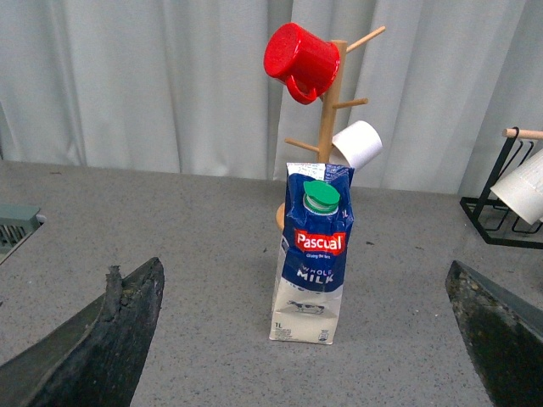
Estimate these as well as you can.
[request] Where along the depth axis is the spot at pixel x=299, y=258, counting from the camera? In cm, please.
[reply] 30.5
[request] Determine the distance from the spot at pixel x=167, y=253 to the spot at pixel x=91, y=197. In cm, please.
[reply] 22.8
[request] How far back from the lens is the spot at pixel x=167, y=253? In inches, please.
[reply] 20.1
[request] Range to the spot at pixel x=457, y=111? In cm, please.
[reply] 61.8
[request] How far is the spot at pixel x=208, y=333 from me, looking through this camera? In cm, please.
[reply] 39.8
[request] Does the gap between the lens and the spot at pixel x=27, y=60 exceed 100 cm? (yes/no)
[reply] no
